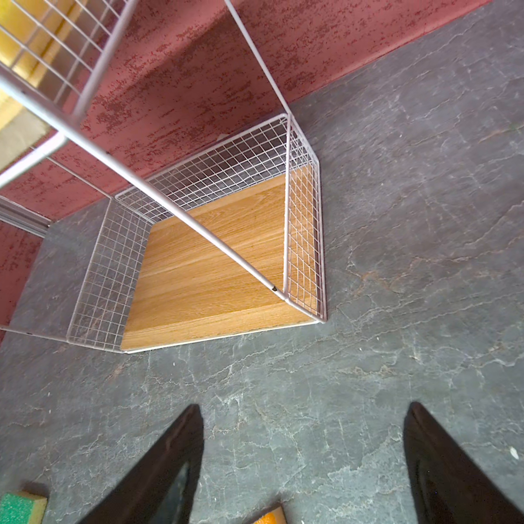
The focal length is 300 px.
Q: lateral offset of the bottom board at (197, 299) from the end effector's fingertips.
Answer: left 0.123 meters
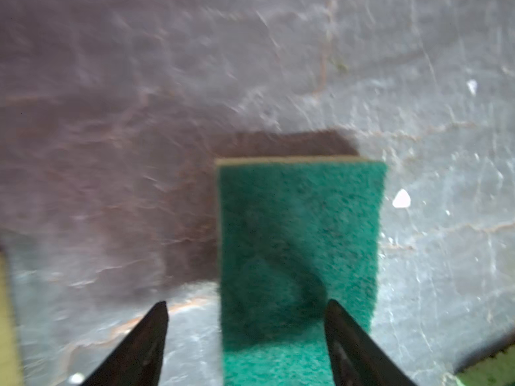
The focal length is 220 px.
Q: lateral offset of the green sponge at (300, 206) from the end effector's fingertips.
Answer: right 0.022 meters
